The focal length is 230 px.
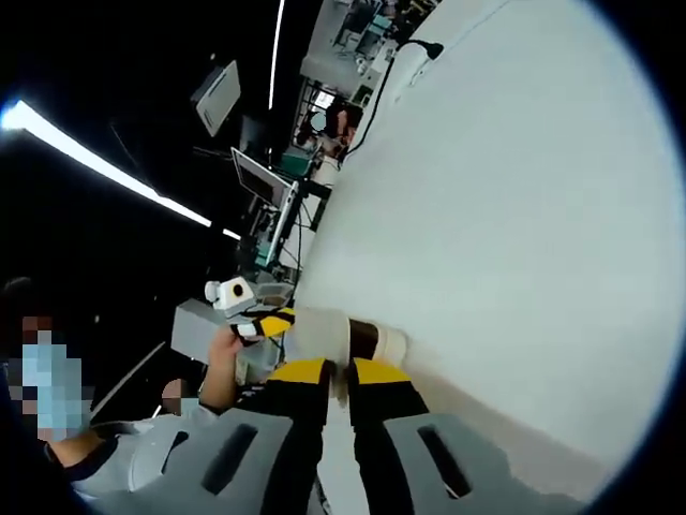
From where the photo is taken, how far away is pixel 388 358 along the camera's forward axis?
0.427ft

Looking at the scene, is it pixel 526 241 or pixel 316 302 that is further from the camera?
pixel 316 302

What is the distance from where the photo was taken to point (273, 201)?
0.888m

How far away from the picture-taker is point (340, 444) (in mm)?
144

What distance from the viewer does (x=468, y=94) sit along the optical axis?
145mm

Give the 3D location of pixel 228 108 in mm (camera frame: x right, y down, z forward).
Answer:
(-1714, -2280, 2623)

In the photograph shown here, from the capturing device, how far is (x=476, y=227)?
0.367 feet

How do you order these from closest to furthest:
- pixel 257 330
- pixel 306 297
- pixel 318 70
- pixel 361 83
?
1. pixel 257 330
2. pixel 306 297
3. pixel 361 83
4. pixel 318 70

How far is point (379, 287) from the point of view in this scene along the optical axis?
0.200 meters

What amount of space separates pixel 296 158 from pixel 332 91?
4.158 metres

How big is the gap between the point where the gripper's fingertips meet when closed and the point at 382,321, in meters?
0.051

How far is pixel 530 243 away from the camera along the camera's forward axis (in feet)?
0.246

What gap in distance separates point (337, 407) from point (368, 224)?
215 millimetres

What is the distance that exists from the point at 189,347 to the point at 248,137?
4.244 meters

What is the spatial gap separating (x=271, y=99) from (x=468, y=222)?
220.36 inches

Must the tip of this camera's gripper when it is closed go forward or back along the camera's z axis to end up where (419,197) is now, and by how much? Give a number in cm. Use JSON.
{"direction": "forward", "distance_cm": 5.8}

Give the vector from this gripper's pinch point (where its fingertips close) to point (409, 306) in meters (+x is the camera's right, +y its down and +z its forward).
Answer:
(0.036, -0.022, 0.020)

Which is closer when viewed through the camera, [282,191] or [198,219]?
[282,191]

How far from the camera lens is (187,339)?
12.118 ft

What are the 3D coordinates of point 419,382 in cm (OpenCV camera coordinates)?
(4.5, 7.1, 10.9)

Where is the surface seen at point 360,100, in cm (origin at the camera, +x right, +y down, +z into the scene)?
(32.0, -245.5, 292.4)

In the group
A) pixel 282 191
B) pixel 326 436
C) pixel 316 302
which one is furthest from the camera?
pixel 282 191

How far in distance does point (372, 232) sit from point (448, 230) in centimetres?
13.3

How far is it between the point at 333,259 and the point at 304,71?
5.885 m

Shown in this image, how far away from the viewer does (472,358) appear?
85 millimetres

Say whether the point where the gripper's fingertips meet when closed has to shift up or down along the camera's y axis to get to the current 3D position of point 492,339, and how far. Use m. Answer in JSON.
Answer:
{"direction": "up", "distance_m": 0.019}

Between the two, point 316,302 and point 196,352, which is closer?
point 316,302
